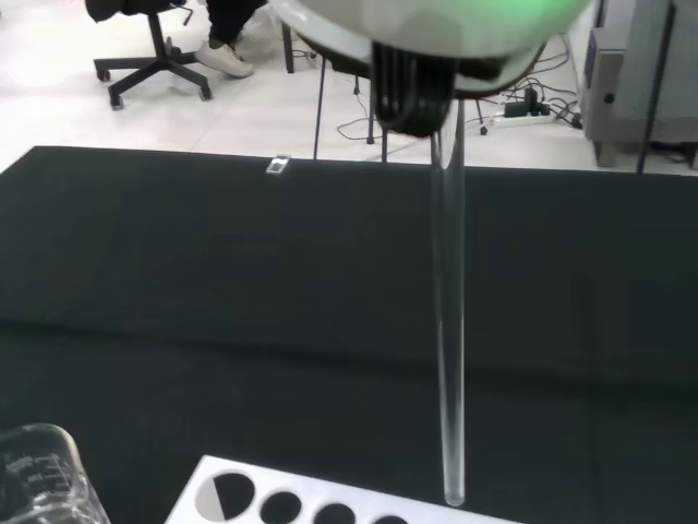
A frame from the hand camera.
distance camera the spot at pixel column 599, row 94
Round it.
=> 220 centimeters
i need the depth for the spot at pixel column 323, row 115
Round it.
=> 276 centimeters
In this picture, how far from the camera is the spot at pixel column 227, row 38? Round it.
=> 306 centimeters
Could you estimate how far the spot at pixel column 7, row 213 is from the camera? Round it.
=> 77 centimeters
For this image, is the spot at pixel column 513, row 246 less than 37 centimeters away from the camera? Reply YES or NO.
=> NO
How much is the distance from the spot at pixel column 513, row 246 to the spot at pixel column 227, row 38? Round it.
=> 270 centimeters
